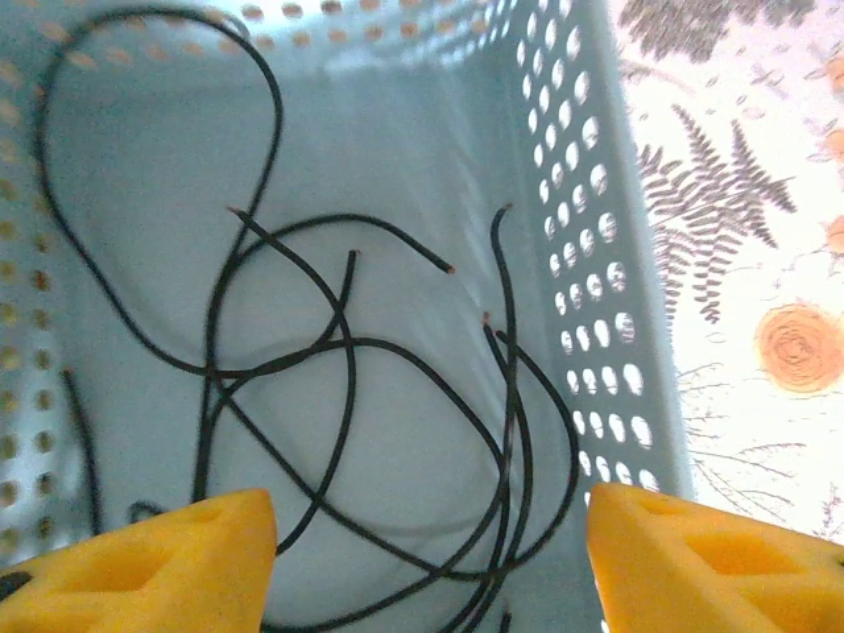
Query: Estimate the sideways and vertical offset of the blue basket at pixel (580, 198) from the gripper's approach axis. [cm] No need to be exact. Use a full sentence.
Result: To line the gripper up with the blue basket at pixel (580, 198) in its own frame, it should move 5 cm to the right and 4 cm up.
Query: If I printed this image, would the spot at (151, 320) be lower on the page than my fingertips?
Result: No.
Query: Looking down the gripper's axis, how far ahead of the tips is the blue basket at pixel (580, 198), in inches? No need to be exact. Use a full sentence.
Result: Measured along the approach axis, the fingertips are short of the blue basket at pixel (580, 198) by 4 in.
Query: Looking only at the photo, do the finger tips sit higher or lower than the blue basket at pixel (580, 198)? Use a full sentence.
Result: The finger tips are lower in the photo.
